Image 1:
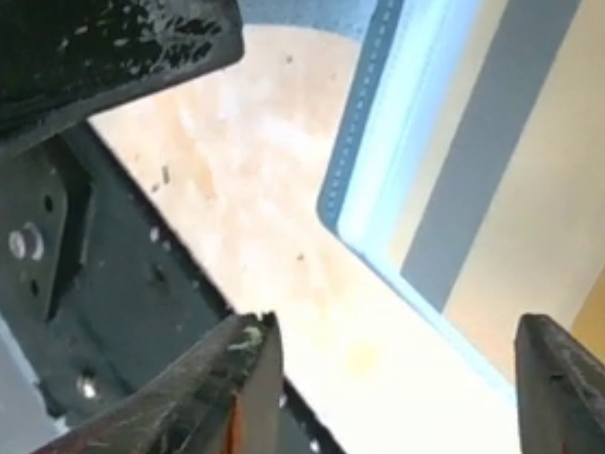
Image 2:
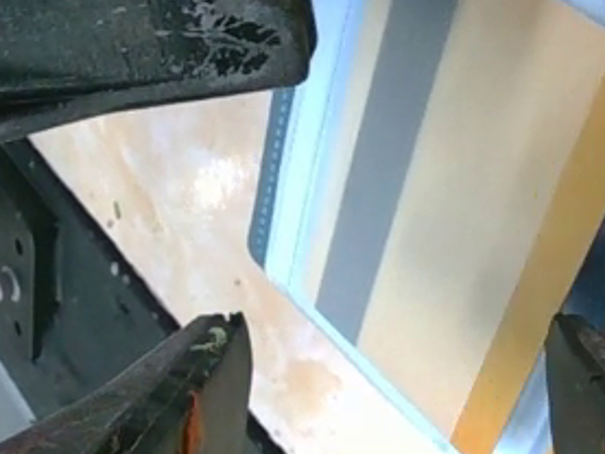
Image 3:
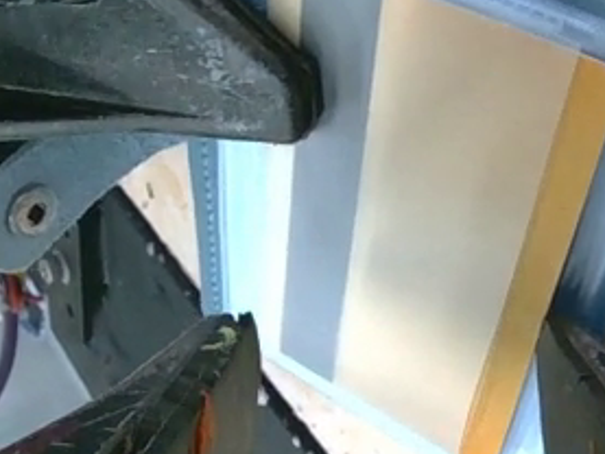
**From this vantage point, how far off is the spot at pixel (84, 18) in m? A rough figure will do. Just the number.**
0.14

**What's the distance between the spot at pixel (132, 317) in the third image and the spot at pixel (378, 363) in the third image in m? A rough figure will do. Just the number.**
0.18

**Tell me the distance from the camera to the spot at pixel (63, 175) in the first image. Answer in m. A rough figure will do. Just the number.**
0.31

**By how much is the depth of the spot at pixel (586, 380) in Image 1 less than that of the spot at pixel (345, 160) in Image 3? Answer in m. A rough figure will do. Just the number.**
0.04

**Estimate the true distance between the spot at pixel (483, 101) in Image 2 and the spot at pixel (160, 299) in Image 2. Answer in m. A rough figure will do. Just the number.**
0.16

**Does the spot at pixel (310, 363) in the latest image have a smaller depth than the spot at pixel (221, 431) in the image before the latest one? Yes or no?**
No

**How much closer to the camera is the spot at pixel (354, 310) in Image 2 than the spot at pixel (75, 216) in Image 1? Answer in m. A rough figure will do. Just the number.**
0.13

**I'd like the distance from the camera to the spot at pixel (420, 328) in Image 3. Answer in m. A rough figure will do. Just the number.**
0.16

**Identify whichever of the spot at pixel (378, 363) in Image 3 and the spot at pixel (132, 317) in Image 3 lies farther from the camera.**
spot at pixel (132, 317) in Image 3

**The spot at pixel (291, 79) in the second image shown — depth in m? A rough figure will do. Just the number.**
0.13

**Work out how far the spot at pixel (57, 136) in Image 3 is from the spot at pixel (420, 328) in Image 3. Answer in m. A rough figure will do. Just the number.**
0.07

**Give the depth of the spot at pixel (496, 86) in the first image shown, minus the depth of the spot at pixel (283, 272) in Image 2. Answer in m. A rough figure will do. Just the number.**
-0.04

